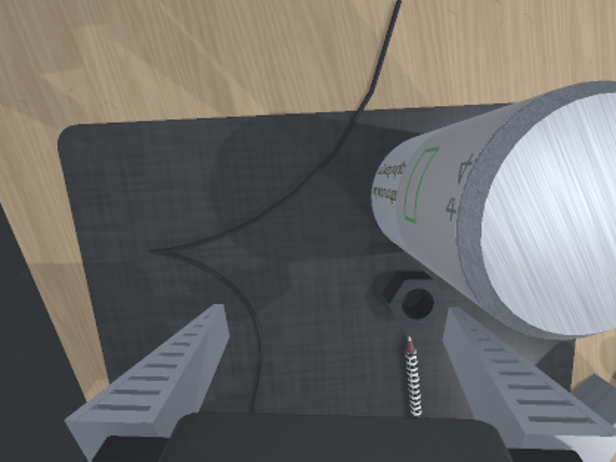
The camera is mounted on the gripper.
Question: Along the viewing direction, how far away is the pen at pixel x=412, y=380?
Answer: 0.198 m.

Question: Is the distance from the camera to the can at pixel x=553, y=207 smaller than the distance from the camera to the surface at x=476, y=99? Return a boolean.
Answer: True

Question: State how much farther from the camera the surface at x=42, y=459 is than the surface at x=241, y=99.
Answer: 0.897 m.

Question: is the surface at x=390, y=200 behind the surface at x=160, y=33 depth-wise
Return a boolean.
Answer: False

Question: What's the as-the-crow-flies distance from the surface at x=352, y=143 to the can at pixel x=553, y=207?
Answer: 0.119 m.

